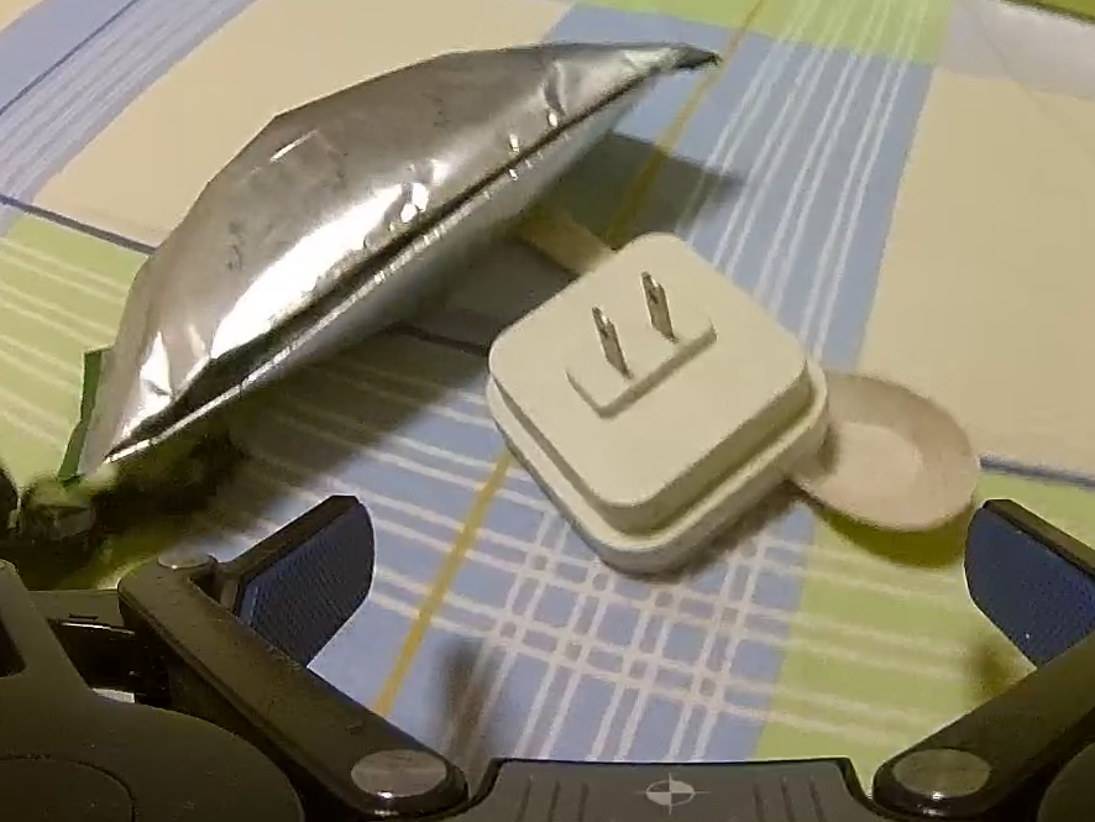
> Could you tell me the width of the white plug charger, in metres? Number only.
0.060
